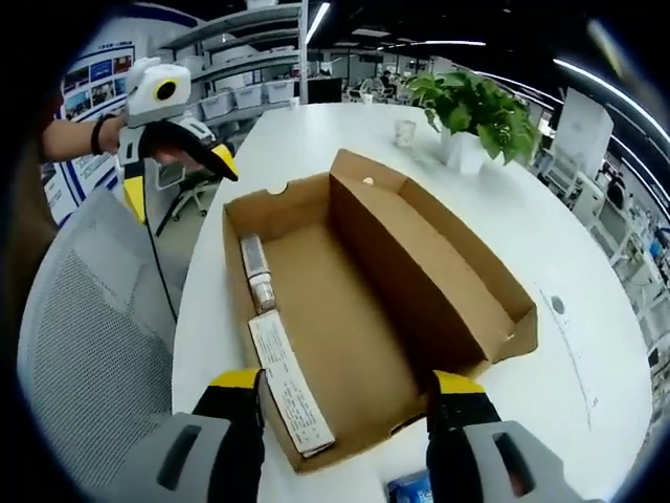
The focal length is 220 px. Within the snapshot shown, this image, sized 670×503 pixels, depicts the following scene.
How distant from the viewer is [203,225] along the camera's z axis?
0.348 meters

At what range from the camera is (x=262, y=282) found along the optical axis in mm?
241

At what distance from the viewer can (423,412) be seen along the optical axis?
0.375 feet

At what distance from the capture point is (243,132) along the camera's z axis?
1.969 m

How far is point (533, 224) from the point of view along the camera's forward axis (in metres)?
0.403

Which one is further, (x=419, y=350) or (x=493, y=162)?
(x=493, y=162)

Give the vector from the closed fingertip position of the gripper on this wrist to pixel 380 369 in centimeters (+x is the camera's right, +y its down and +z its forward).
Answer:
(2.4, 4.6, 8.0)

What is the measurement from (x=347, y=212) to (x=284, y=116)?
3.336ft

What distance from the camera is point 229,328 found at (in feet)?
0.756

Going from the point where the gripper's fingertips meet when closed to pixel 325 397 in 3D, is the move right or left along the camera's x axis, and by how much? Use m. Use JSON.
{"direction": "left", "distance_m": 0.032}

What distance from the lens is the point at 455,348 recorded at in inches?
6.33

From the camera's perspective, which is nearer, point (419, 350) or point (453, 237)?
point (419, 350)

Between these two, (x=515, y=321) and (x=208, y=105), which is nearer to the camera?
(x=515, y=321)

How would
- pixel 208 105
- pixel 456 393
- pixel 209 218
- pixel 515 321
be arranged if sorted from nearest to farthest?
pixel 456 393 → pixel 515 321 → pixel 209 218 → pixel 208 105

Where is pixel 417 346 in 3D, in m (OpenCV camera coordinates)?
(0.075, 0.080, 0.216)

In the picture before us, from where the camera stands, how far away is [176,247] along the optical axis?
54.21 inches

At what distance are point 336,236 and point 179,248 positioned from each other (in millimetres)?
1667

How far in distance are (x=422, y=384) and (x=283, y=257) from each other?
0.773ft

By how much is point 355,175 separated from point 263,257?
17.8 cm

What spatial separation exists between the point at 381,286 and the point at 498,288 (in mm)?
162

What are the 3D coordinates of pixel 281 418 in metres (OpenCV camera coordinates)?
(-0.046, 0.104, 0.125)

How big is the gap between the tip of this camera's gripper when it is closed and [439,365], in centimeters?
10.3

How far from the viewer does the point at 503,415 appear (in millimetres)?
165

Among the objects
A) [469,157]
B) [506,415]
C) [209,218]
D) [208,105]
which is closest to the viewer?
[506,415]

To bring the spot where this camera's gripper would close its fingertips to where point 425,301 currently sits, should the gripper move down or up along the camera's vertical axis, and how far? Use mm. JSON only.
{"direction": "up", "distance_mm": 27}

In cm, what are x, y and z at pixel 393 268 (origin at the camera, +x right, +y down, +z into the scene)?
(4.8, -0.1, 22.5)

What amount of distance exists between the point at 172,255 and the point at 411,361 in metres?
1.824
